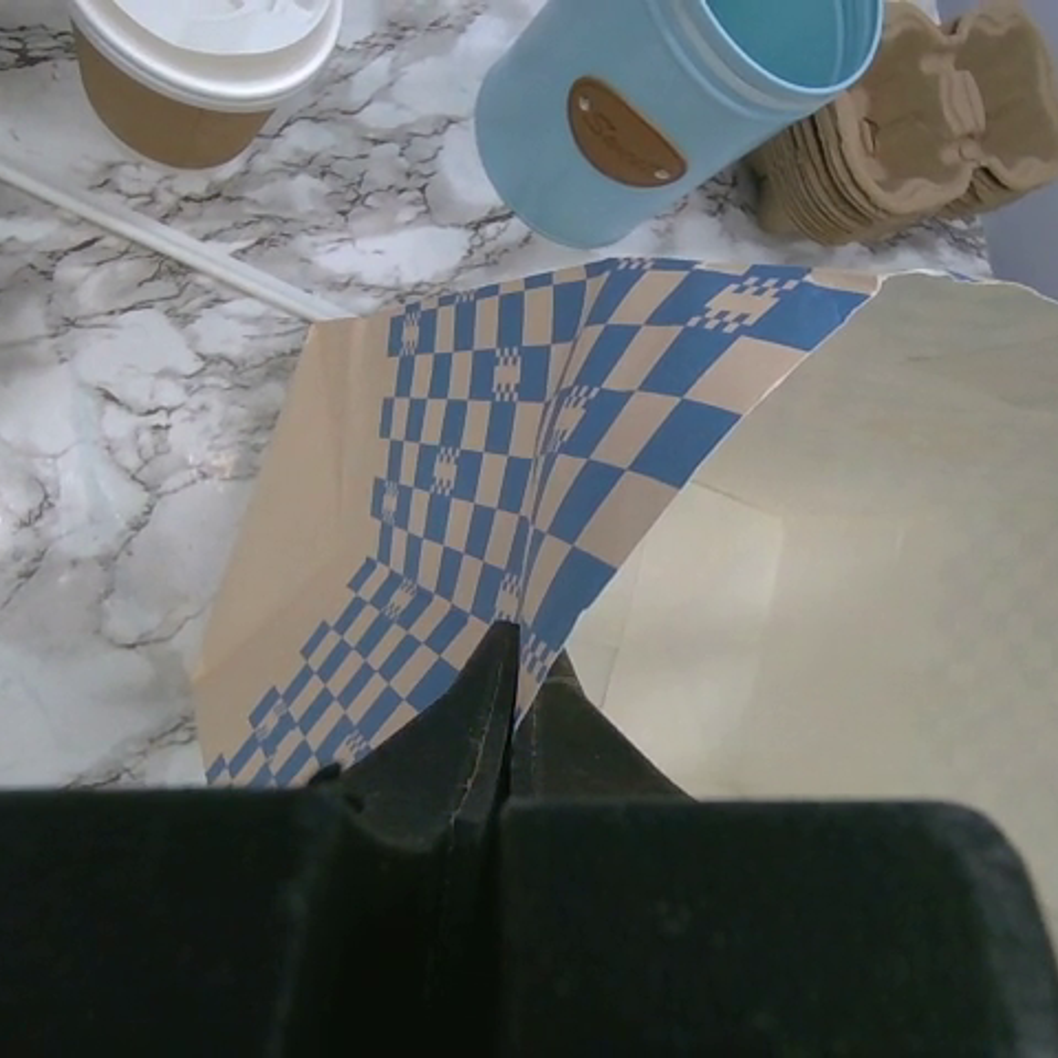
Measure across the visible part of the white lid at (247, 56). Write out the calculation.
Physical span ≈ 6.6 cm
Edges: (106, 56), (327, 56)
Span in pixels = 327 - 106 = 221 px
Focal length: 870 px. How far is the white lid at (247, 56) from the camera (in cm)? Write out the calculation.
Depth = focal length * physical span / span in pixels = 870 * 6.6 / 221 = 26.0 cm
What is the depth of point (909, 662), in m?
0.377
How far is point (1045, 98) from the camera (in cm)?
51.7
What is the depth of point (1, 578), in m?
0.308
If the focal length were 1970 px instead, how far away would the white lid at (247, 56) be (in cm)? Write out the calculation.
Depth = focal length * physical span / span in pixels = 1970 * 6.6 / 221 = 58.8 cm
